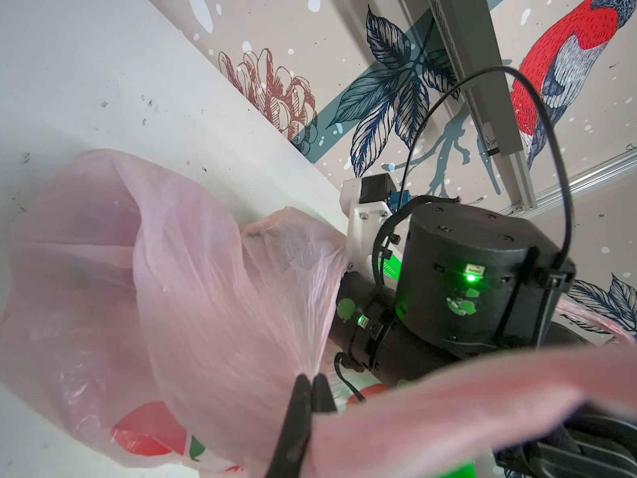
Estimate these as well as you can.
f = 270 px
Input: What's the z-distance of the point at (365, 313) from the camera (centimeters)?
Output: 19.4 centimeters.
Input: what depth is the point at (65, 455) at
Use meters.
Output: I'd estimate 0.162 meters.
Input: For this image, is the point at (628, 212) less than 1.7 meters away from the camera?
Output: yes
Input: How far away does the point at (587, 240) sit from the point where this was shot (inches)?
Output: Looks like 29.2 inches.
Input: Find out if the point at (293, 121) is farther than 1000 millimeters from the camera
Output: no
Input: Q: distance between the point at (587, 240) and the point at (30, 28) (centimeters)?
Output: Roughly 113.2 centimeters in a straight line.
